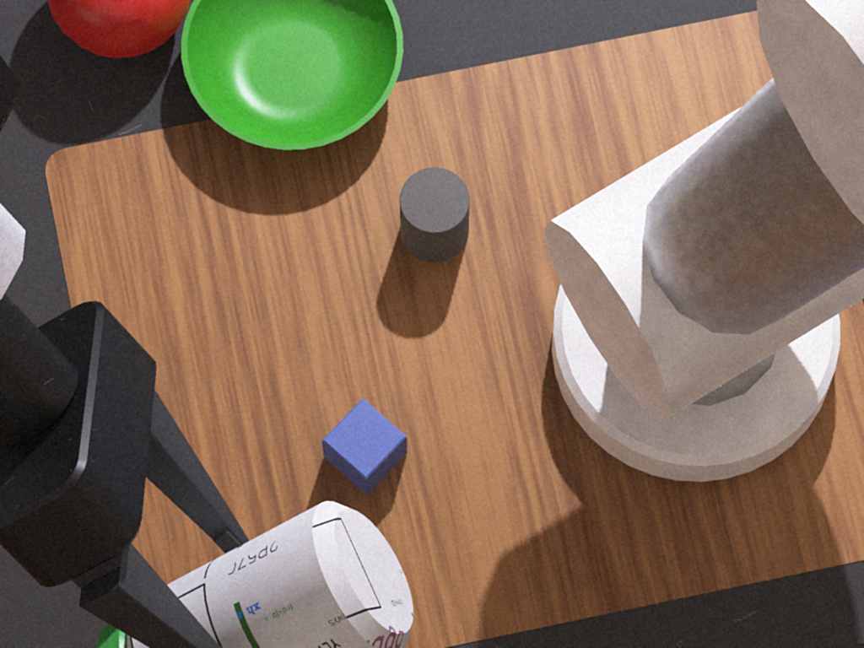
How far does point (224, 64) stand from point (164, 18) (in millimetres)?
48

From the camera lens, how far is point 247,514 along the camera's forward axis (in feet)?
5.731

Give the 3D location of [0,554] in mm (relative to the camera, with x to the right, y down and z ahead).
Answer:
(-207, 110, 1741)

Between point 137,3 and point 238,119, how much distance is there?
3.06 inches

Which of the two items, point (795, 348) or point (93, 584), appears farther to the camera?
point (795, 348)

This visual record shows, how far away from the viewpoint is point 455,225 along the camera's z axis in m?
1.747

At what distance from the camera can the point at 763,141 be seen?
134.3 cm

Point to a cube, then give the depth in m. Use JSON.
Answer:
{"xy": [364, 446], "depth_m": 1.727}

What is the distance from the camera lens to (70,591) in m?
1.735

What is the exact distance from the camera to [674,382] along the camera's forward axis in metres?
1.603

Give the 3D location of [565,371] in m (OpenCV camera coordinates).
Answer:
(0.064, 0.023, 1.735)

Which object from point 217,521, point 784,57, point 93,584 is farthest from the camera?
point 217,521

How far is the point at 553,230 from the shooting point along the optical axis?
5.372 feet

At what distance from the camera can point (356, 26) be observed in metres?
1.817

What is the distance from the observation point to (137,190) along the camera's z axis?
5.903 feet

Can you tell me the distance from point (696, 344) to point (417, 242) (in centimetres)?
21.3

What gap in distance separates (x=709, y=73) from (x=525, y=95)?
93 mm

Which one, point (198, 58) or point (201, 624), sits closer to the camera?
point (201, 624)
